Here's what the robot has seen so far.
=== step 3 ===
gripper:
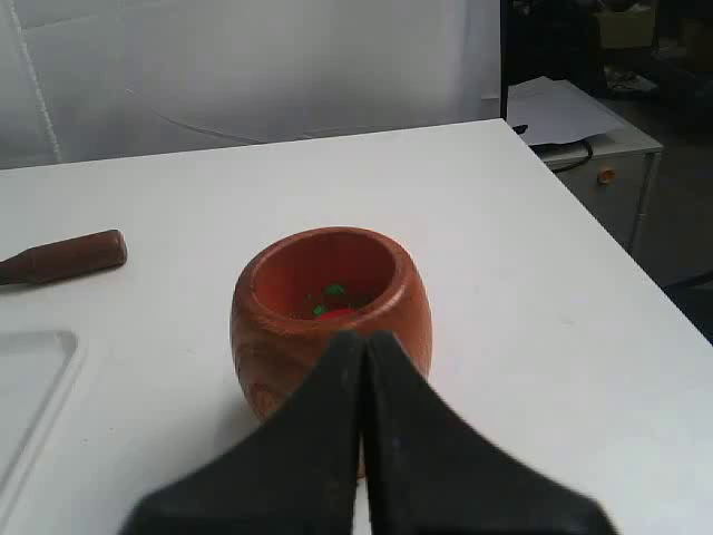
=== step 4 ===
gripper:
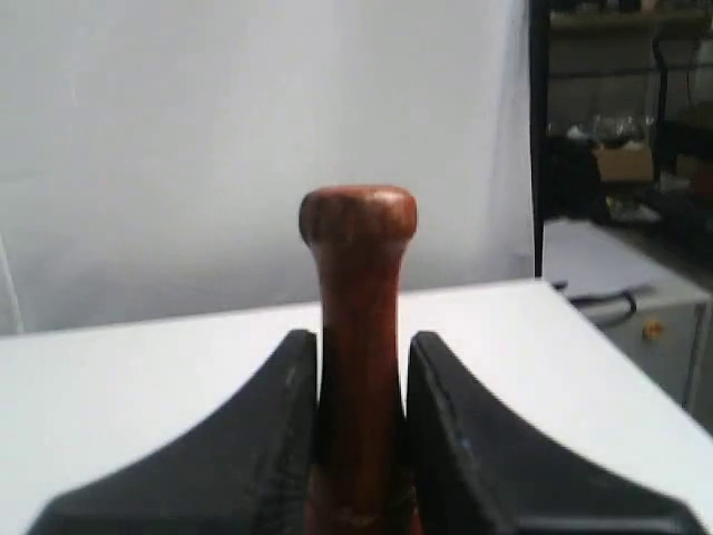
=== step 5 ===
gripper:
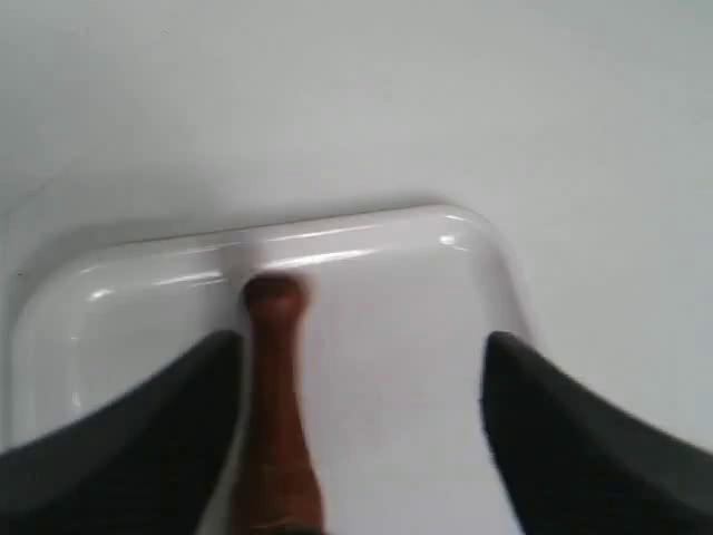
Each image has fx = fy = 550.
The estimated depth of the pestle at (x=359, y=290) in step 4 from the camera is 4 inches.
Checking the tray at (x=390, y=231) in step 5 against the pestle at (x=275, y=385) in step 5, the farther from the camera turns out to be the tray.
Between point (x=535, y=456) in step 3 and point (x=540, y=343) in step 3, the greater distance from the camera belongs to point (x=540, y=343) in step 3.
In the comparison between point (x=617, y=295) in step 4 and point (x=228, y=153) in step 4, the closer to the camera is point (x=228, y=153) in step 4.
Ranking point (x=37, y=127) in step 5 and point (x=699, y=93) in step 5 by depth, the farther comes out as point (x=699, y=93) in step 5.
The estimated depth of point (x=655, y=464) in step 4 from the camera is 13 inches.
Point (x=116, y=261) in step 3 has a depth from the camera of 18 inches.
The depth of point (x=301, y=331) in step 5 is 9 inches.
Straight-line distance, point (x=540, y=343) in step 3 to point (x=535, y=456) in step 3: 3 inches.
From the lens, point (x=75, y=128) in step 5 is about 9 inches away.
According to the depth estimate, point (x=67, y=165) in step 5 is 9 inches from the camera.
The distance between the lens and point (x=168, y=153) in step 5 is 9 inches.
